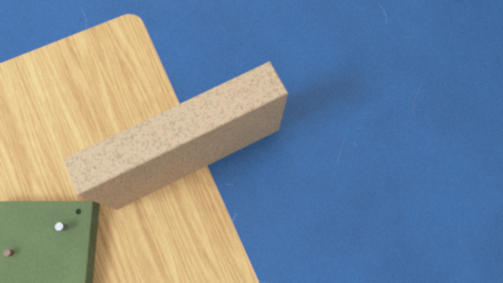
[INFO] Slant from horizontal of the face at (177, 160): 90°
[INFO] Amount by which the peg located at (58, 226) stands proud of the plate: 1 cm
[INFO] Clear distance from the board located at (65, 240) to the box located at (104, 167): 1 cm
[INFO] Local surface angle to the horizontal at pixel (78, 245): 0°
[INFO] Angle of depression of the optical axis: 75°
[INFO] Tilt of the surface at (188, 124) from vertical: 90°
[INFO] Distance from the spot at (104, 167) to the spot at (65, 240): 9 cm
